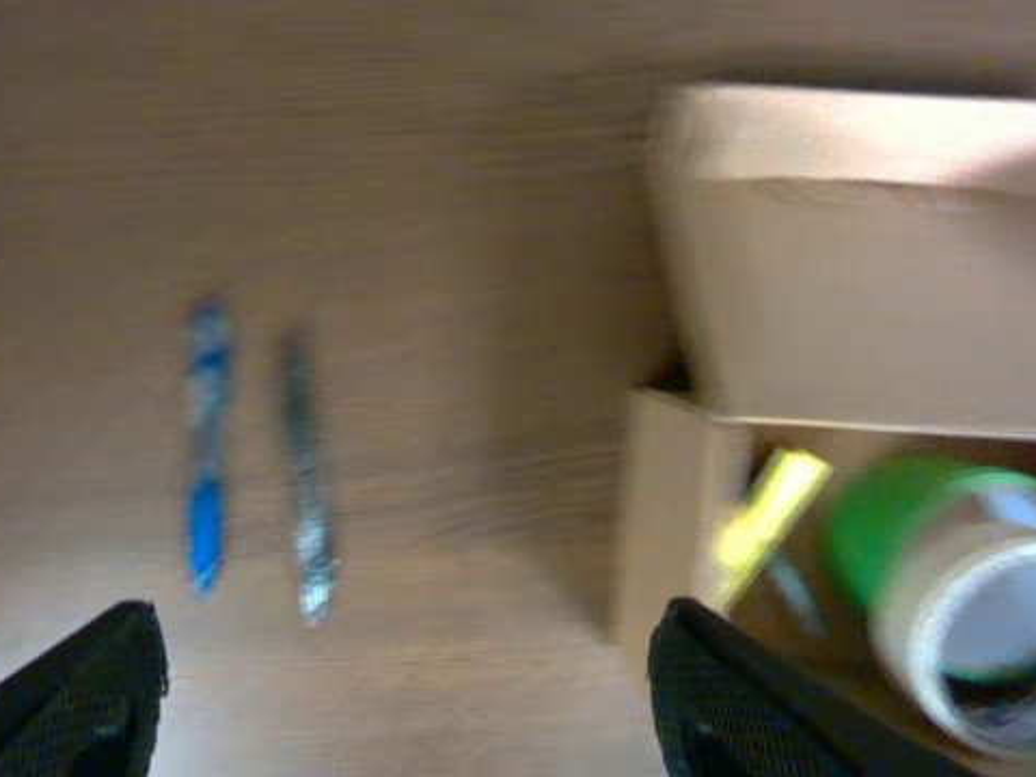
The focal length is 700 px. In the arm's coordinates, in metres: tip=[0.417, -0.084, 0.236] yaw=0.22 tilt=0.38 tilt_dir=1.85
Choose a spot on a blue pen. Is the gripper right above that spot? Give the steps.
Blue pen: pixel (210, 333)
Where the gripper would land: (432, 420)
Gap right in the picture: about -0.108 m
Gap up in the picture: about 0.041 m
Picture right, in the arm's axes = (cos(yaw), sin(yaw)) = (cos(0.22), sin(0.22)) = (0.976, 0.218)
Picture up, in the arm's axes = (-sin(yaw), cos(yaw)) = (-0.218, 0.976)
Move = gap right * picture right + gap up * picture up = -0.108 * (0.976, 0.218) + 0.041 * (-0.218, 0.976) = (-0.114, 0.016) m
Target = tip + move = (0.417, -0.084) + (-0.114, 0.016) = (0.303, -0.068) m
Distance to move = sqrt((-0.114)^2 + 0.016^2) = 0.115 m
Lined up (within 0.02 m)? 0.115 >= 0.02, so no
